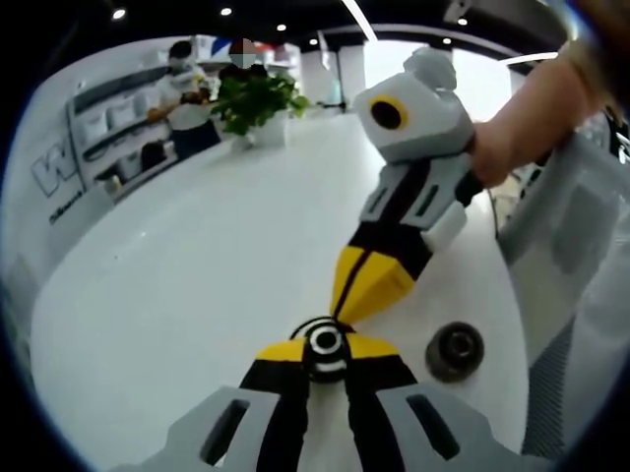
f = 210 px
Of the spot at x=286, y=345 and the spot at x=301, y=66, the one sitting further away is the spot at x=301, y=66.
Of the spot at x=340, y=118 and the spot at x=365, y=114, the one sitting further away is the spot at x=340, y=118.
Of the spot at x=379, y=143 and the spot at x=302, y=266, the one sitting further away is the spot at x=302, y=266.
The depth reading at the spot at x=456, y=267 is 17.7 cm.
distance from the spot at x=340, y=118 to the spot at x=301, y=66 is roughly 366.1 cm
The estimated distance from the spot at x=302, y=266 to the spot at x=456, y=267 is 15.4 cm.
